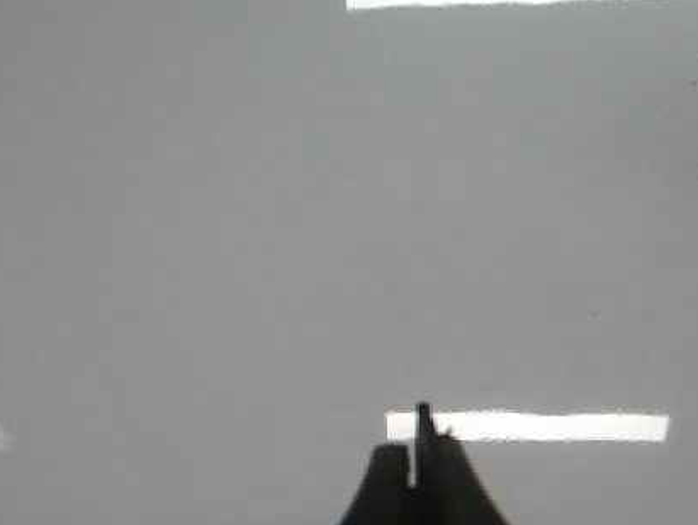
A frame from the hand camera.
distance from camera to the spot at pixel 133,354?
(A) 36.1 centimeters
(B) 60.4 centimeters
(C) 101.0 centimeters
(A)
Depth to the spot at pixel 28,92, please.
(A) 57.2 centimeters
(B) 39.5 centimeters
(B)
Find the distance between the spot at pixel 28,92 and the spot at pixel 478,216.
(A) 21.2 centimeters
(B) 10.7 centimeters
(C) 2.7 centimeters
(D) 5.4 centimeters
(A)
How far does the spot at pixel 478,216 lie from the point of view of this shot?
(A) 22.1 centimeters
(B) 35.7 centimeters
(B)
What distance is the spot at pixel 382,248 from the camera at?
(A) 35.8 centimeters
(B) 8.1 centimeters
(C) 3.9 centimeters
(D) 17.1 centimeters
(A)
